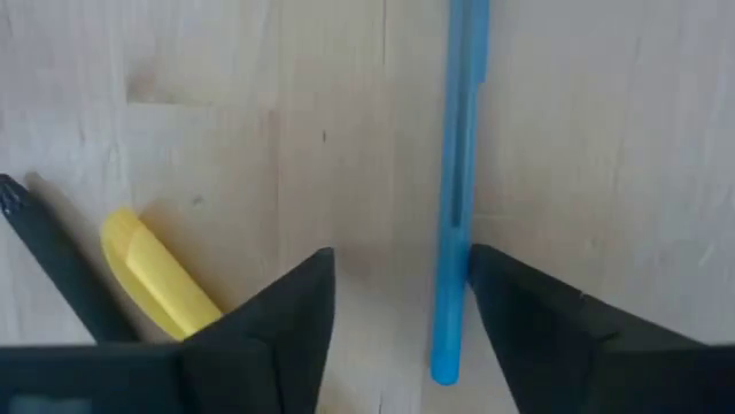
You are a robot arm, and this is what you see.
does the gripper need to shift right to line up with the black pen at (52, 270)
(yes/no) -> No.
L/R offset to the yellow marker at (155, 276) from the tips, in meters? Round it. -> 0.07 m to the left.
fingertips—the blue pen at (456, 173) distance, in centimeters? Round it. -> 3 cm.
